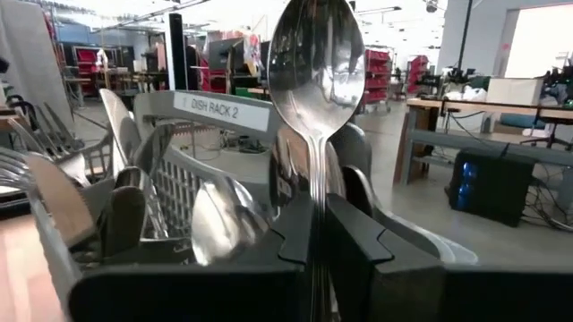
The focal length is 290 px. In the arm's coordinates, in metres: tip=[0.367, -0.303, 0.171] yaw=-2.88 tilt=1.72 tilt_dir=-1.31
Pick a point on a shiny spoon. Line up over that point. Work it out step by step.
Shiny spoon: pixel (316, 54)
Going straight down, the gripper lands at: (314, 208)
Error right in the image ≈ -0.001 m
Error up in the image ≈ 0.012 m
Image right, in the arm's axes = (cos(yaw), sin(yaw)) = (cos(-2.88), sin(-2.88)) = (-0.966, -0.259)
Image up, in the arm's axes = (-sin(yaw), cos(yaw)) = (0.259, -0.966)
Move = error right × image right + error up × image up = -0.001 × (-0.966, -0.259) + 0.012 × (0.259, -0.966) = (0.004, -0.011) m
New position = tip + move = (0.367, -0.303) + (0.004, -0.011) = (0.371, -0.314) m
Length of the move = √(0.004² + (-0.011)²) = 0.012 m
Lined up before the move (within 0.02 m)? 0.012 < 0.02, so yes
